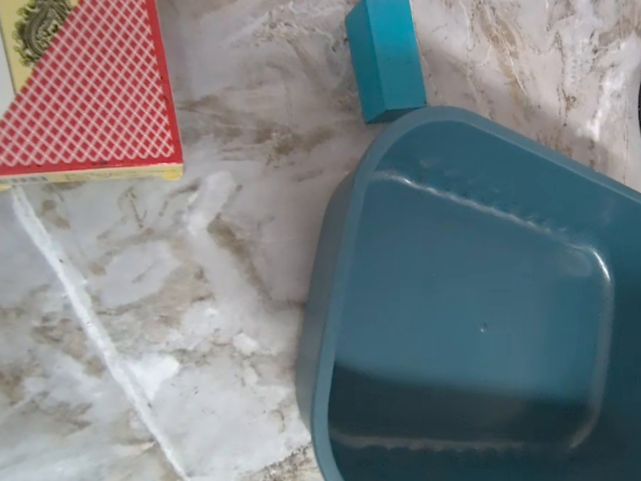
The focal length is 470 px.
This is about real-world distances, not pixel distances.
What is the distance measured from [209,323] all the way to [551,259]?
21.0 centimetres

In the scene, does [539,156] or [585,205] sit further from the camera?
[585,205]

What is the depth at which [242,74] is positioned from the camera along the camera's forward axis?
23.1 cm

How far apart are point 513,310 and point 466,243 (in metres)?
0.054

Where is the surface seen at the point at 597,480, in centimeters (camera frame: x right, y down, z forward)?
(16.5, 13.4, 24.4)

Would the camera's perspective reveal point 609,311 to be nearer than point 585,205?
No

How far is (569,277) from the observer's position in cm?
28.9

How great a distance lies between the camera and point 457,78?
27.2 cm

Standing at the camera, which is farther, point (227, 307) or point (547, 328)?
point (547, 328)

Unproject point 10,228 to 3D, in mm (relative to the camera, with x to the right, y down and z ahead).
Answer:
(-111, -3, 201)

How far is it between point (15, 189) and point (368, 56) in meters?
0.153

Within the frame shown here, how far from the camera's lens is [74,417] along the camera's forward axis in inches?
8.00

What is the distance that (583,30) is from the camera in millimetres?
312

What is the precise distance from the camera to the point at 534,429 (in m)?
0.273

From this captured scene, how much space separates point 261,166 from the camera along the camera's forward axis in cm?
23.2

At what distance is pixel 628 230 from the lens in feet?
0.876

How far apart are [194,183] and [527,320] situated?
204mm
